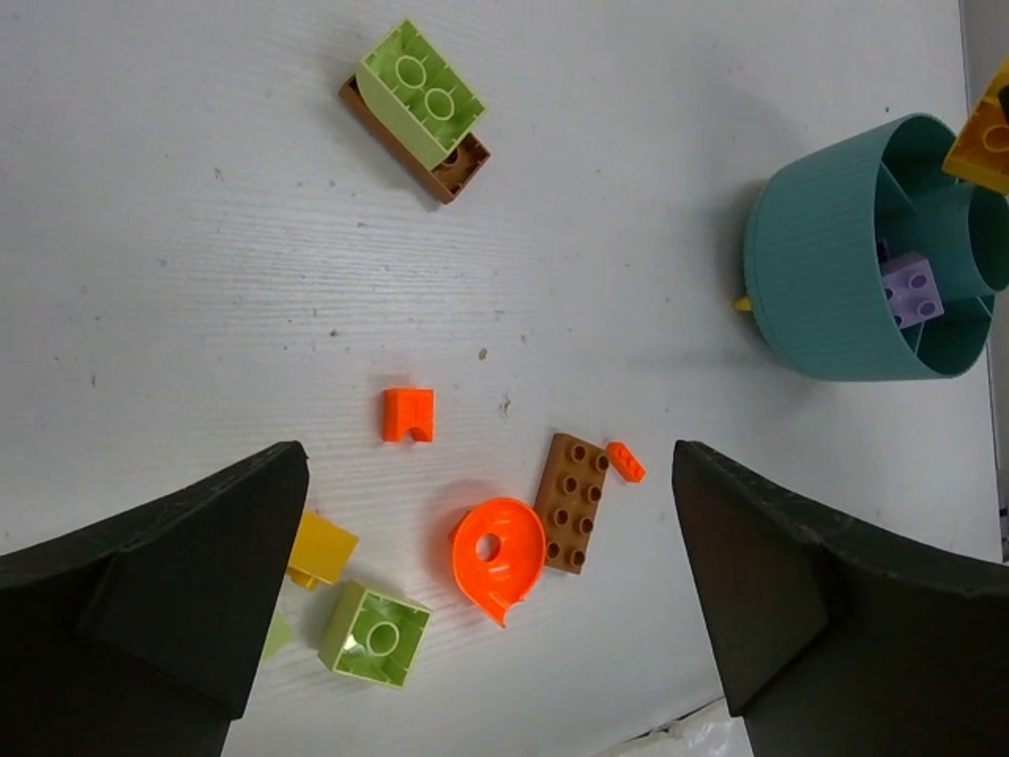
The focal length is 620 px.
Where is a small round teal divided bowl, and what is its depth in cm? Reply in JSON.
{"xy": [845, 197], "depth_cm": 31.7}
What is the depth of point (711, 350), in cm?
37.6
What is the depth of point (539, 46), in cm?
31.8
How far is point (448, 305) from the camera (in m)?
0.282
